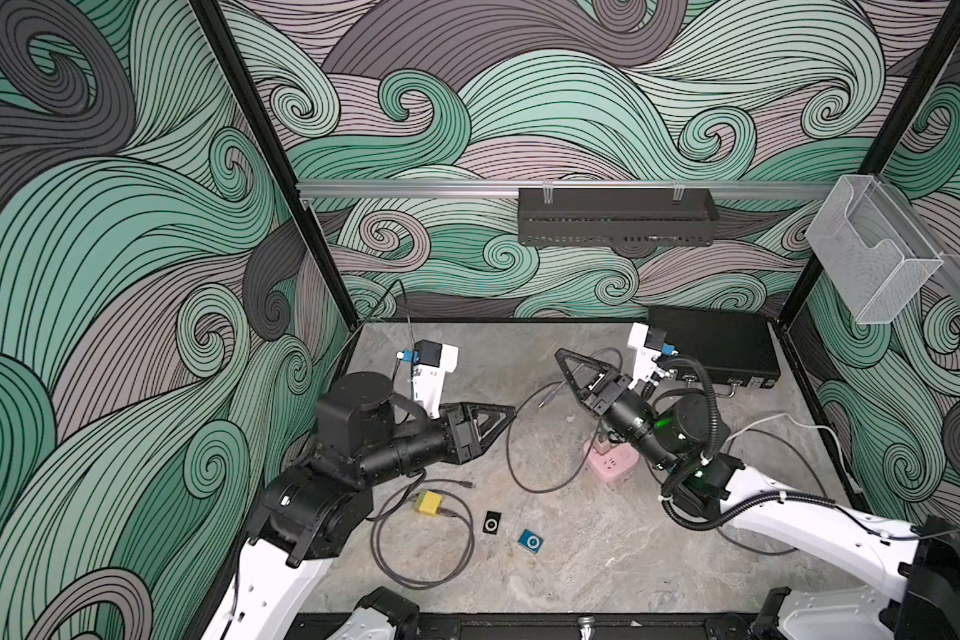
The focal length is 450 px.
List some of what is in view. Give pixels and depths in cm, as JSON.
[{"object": "blue mp3 player", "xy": [530, 540], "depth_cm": 85.2}, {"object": "black mp3 player", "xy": [491, 523], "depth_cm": 87.3}, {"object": "yellow charger adapter", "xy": [425, 500], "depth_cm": 89.4}, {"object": "white power strip cord", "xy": [768, 418], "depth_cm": 96.8}]
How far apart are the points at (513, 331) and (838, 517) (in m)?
0.876
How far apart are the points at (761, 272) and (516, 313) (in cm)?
65.3
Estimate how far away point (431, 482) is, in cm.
93.9
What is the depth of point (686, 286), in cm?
121.3
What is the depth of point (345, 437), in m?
0.419
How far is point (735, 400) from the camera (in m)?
1.070
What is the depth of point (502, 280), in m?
1.177
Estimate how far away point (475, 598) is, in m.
0.797
